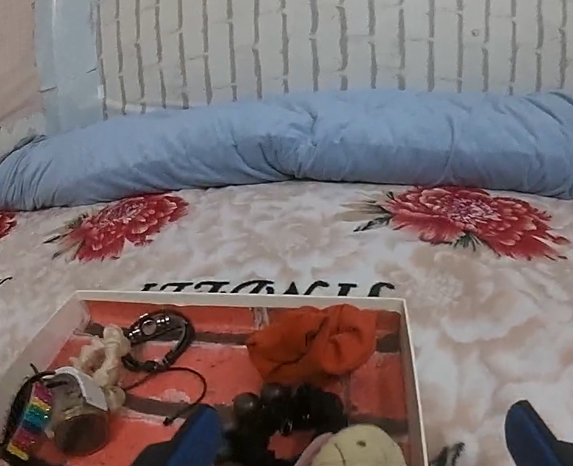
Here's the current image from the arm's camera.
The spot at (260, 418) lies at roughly 21.0 cm from the camera.
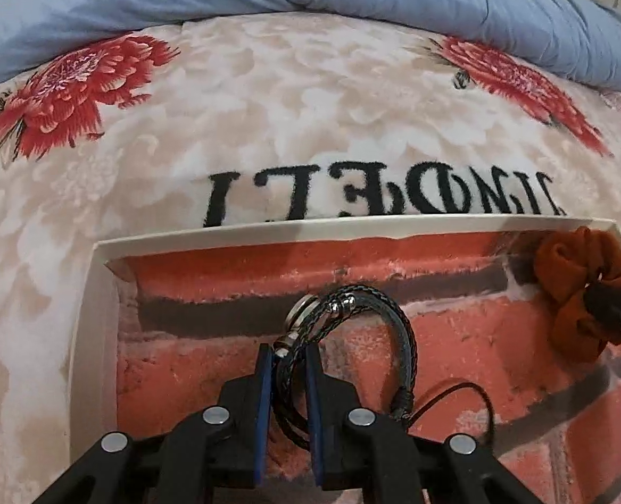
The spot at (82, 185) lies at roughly 17.4 cm from the camera.
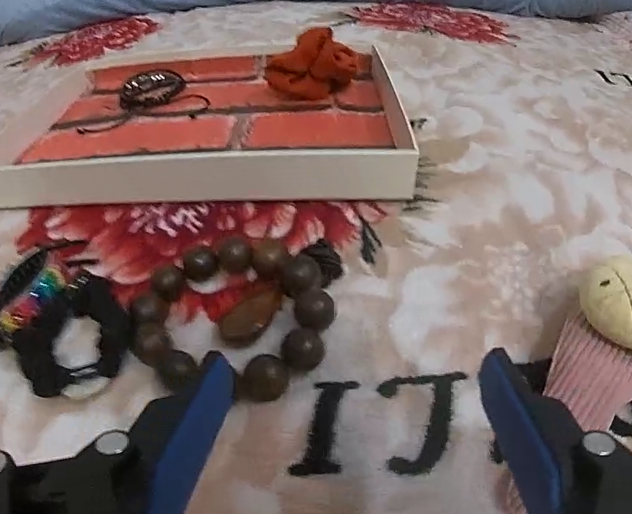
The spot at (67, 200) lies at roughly 27.3 cm from the camera.
